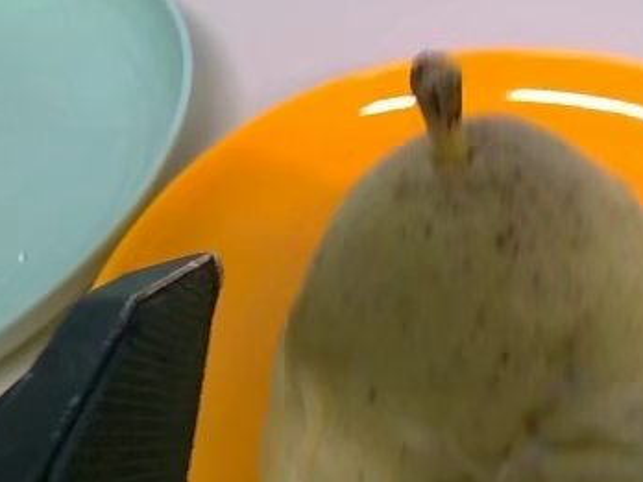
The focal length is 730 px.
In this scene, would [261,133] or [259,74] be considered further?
[259,74]

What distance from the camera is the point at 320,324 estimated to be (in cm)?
10.0

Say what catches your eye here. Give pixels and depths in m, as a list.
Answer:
- pale yellow fruit (507, 381): 0.083 m

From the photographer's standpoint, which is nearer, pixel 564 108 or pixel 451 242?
pixel 451 242

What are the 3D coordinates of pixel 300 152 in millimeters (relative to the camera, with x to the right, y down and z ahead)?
(-5, -23, 192)

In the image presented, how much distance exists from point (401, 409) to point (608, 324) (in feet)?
0.089

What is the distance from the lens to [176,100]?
0.197 m

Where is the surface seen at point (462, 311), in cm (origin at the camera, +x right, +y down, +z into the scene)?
(1.7, 0.8, 8.5)

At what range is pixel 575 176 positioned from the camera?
9.0 centimetres

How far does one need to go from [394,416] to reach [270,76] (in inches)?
6.31

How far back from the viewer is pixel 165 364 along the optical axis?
0.270 feet

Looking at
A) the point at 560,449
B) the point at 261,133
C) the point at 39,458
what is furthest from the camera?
the point at 261,133

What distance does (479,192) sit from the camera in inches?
3.39

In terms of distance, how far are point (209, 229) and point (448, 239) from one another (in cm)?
9.8

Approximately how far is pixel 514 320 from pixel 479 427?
1.3cm

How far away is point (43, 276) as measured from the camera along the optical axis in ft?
0.577

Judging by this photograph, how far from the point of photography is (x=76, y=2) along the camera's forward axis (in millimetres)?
240

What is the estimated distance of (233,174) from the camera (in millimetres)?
184
